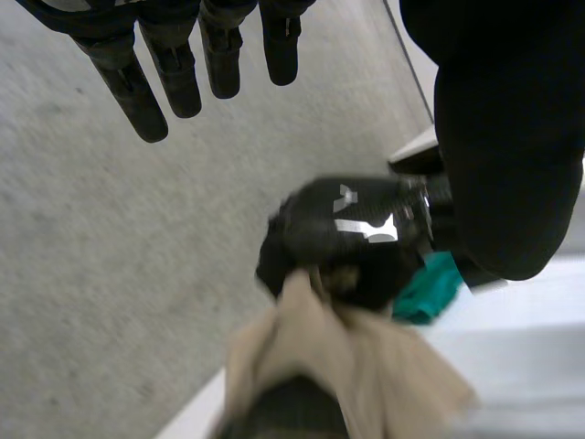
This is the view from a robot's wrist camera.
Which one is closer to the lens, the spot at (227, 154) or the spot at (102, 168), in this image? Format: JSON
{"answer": "spot at (102, 168)"}
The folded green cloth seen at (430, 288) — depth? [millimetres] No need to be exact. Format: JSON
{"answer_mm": 554}
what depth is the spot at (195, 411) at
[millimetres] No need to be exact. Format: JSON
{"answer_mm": 614}
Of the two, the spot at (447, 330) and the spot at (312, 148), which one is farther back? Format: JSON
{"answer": "spot at (312, 148)"}
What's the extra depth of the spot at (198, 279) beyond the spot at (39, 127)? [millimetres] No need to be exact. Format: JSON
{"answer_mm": 158}
